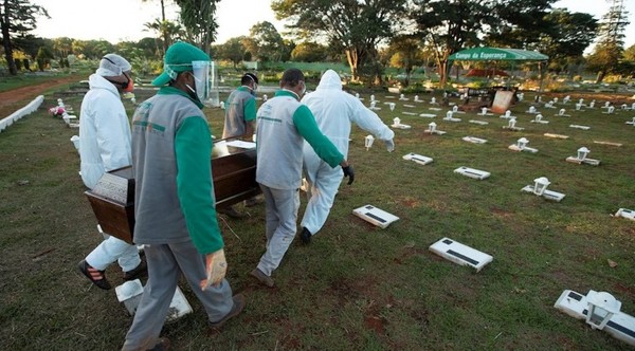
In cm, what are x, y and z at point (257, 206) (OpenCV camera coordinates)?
(-86, 45, 452)

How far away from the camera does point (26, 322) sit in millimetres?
2377

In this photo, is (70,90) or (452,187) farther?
(70,90)

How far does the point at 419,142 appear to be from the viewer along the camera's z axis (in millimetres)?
8312

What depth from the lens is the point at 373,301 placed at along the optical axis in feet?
8.90

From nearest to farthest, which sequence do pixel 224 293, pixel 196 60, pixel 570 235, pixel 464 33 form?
pixel 196 60 → pixel 224 293 → pixel 570 235 → pixel 464 33

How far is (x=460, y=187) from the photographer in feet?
17.4

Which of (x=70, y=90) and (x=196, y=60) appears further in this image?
(x=70, y=90)

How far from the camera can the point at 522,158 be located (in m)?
7.05

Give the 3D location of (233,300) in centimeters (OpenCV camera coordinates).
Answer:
(-67, 100, 249)

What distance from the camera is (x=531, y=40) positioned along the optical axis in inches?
955

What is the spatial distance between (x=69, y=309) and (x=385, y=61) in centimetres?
4793

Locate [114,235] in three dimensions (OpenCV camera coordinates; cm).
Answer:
(-146, 43, 225)

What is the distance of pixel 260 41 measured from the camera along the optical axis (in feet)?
161

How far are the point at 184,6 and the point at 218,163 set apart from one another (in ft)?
89.6

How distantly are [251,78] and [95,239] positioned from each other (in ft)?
9.24

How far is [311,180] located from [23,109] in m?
11.6

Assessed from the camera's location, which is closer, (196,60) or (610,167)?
(196,60)

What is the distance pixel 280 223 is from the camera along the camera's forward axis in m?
2.92

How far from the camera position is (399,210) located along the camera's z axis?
4.42 meters

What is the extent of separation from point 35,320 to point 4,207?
2757 mm

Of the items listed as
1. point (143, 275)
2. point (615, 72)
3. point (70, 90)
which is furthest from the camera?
point (615, 72)

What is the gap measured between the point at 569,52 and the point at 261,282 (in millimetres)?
36217
